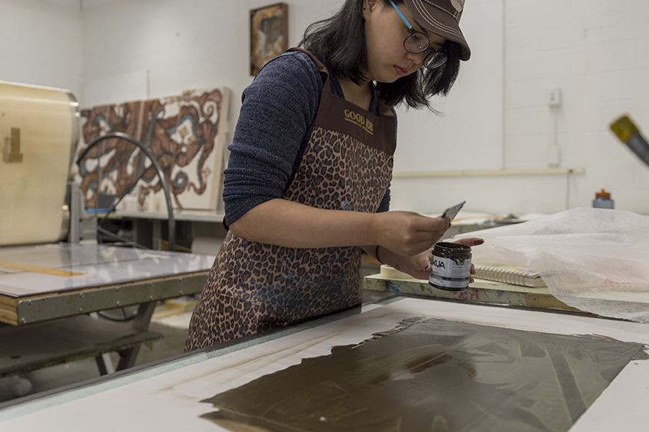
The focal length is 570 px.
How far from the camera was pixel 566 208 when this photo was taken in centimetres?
340

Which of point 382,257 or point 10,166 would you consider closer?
point 382,257

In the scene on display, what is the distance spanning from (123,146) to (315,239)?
537 centimetres

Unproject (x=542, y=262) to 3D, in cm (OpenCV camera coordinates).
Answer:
(49, 10, 129)

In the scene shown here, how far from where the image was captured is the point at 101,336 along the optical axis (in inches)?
84.7

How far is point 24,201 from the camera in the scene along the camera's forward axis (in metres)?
2.62

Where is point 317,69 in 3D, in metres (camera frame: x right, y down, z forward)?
(-0.01, -0.29, 1.12)

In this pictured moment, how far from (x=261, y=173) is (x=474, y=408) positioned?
0.53 meters

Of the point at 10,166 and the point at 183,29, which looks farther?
the point at 183,29

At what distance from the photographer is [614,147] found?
10.6ft

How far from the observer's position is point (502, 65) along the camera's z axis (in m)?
3.60

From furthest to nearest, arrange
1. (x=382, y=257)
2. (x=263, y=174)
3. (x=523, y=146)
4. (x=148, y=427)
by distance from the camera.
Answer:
1. (x=523, y=146)
2. (x=382, y=257)
3. (x=263, y=174)
4. (x=148, y=427)

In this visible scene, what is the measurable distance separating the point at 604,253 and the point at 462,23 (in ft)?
9.13

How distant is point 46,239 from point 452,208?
2387 millimetres

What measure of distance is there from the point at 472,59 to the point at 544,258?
266 centimetres

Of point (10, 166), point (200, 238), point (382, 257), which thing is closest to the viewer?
point (382, 257)

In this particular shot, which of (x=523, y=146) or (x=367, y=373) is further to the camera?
(x=523, y=146)

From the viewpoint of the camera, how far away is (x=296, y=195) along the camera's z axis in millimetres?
1131

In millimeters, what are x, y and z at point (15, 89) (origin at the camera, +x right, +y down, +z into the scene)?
(-1421, -583, 2576)

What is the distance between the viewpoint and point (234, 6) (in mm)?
5153

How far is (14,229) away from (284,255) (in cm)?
200

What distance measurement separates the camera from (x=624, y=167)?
3.26 m

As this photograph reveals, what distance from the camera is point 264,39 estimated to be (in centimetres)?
485
